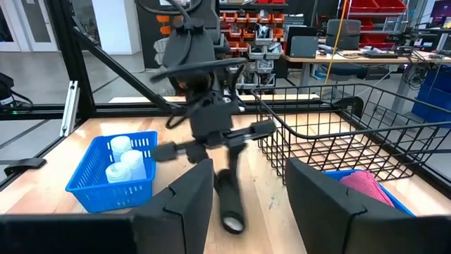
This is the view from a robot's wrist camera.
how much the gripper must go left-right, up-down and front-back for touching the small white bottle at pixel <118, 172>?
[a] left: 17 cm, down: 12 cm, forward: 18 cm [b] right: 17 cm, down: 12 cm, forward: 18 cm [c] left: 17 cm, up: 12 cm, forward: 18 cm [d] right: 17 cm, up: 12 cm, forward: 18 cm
[a]

